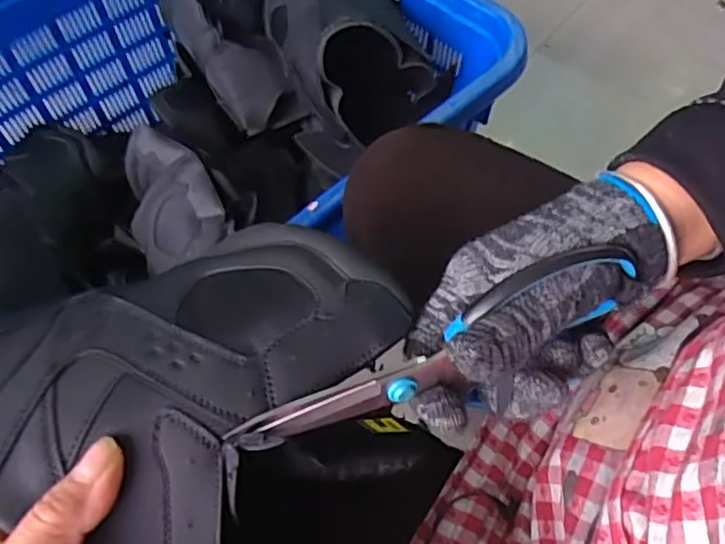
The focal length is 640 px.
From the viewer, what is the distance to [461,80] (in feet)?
2.510

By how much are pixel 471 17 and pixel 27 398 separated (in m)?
0.603

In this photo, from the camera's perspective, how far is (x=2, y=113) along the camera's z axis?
833mm

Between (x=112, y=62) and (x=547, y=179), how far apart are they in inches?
26.56

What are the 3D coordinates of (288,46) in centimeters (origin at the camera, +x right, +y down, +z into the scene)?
(-8.3, -25.7, 73.1)

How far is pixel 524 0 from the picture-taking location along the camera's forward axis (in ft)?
4.209

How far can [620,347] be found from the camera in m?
0.378

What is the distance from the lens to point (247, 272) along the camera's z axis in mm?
322

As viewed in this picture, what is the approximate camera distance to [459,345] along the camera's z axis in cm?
25.1

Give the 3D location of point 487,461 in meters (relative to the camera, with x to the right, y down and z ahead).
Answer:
(0.080, 0.120, 0.406)

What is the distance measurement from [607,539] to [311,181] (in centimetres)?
59.9

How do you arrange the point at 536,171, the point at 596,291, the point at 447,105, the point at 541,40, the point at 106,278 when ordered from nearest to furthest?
the point at 596,291, the point at 536,171, the point at 447,105, the point at 106,278, the point at 541,40

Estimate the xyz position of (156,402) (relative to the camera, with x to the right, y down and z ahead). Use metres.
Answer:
(-0.086, 0.055, 0.279)

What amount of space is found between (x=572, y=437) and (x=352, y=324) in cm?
14.1

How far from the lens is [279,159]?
0.797m

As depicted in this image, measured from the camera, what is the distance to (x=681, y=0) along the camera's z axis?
4.254 feet

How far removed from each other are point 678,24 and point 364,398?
1.289 metres

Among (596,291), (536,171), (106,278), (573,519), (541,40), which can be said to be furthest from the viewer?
(541,40)

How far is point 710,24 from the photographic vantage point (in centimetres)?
124.0

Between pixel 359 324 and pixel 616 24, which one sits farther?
pixel 616 24

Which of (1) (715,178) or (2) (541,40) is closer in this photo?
(1) (715,178)

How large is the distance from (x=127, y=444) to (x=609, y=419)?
0.235 metres

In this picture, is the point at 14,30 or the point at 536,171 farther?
the point at 14,30
